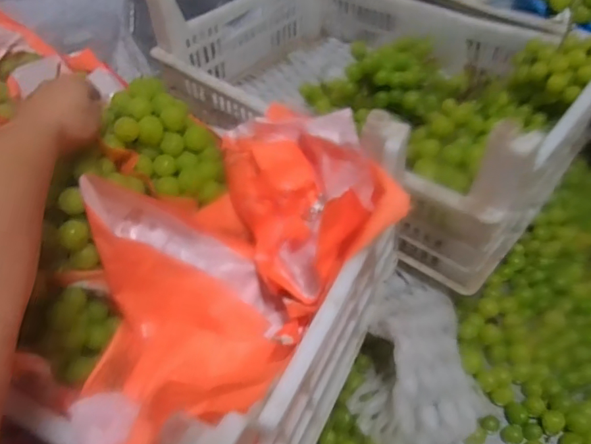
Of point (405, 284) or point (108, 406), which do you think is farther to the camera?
point (405, 284)

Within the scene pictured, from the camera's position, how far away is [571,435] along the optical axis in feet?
1.776

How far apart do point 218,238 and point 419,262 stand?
26.2 cm

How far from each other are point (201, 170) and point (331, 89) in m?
0.254

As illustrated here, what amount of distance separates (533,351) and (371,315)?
0.698 ft

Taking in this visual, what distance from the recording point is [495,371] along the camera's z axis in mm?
593

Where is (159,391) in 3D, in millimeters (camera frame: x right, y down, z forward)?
(-79, 100, 284)

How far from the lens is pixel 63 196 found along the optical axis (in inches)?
19.32

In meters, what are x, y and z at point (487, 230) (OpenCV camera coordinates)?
(0.211, 0.010, 0.530)

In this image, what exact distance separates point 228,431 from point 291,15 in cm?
84.4

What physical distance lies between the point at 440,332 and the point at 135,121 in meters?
0.424

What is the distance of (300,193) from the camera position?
53.8cm

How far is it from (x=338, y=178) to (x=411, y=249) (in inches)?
7.58

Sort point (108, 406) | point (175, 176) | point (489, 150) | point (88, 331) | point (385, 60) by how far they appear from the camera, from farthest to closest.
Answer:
point (385, 60)
point (175, 176)
point (88, 331)
point (489, 150)
point (108, 406)

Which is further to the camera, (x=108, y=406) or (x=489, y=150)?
(x=489, y=150)

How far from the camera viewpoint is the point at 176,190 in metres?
0.555

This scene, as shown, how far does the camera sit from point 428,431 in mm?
494

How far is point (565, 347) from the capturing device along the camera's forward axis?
59.1 centimetres

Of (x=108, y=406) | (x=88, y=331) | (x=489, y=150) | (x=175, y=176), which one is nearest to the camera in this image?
(x=108, y=406)

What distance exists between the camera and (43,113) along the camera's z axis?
40.1cm

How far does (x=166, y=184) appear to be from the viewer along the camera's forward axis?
1.814ft

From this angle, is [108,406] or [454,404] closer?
[108,406]

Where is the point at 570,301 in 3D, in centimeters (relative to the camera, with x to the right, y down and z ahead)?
(36.7, 10.6, 63.8)
